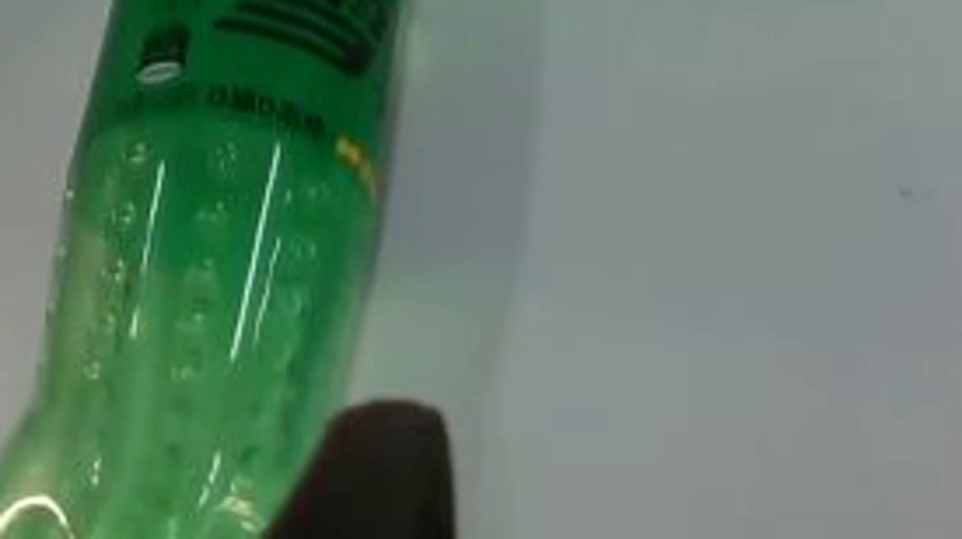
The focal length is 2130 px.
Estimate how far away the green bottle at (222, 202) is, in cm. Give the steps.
Real span ≈ 5.9 cm
Opposite edges: (76, 164), (373, 242)
Span in the image = √((373 - 76)² + (242 - 164)²) = 307 px
Depth = focal length × real span / span in the image = 2130 × 5.9 / 307 = 40.9 cm
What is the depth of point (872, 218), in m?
0.46
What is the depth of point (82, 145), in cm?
42.1
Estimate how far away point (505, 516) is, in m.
0.42
